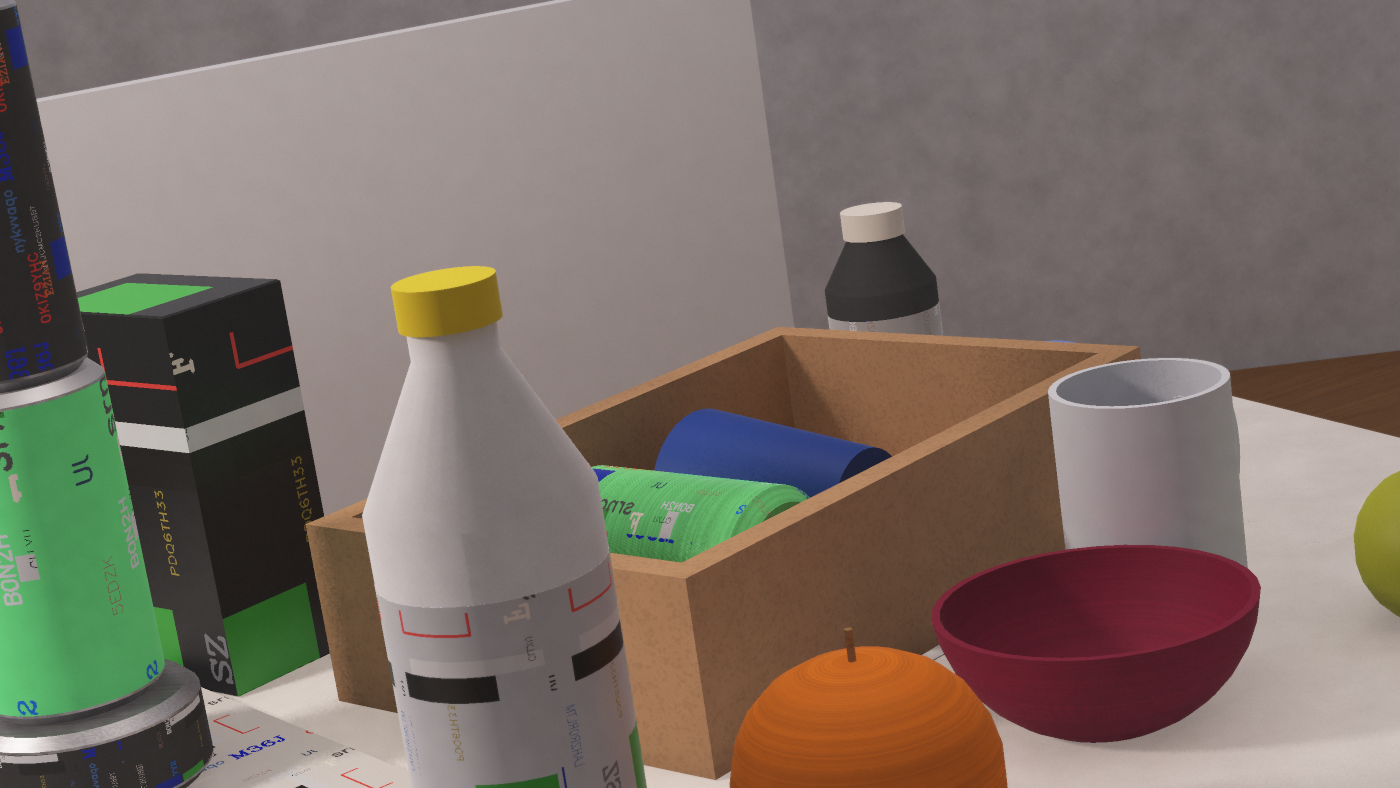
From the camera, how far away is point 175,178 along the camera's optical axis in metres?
1.478

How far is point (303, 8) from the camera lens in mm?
3504

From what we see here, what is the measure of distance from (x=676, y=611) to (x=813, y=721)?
14.1cm

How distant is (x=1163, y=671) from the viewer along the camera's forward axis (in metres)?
0.834

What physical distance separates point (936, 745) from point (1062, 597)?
21.0 cm

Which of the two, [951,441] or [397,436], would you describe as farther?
[951,441]

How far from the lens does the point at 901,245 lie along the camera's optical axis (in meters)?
1.216

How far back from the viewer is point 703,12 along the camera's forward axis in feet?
5.309

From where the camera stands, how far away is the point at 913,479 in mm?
964

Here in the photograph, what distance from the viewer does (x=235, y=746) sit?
0.959m

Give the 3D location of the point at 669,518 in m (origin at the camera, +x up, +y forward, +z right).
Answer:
(-0.049, 0.990, -0.012)

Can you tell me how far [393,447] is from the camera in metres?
0.717

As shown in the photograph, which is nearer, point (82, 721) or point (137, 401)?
point (82, 721)

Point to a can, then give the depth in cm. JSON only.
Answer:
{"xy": [69, 558], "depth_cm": 89.2}

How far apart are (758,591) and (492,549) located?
0.697ft

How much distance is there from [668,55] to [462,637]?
0.948 m

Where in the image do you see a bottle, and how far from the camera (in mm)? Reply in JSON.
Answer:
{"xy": [493, 565], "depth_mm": 703}

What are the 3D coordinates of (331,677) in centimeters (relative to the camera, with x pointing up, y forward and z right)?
(-11.7, 104.6, -15.2)

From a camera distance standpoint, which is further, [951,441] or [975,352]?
[975,352]
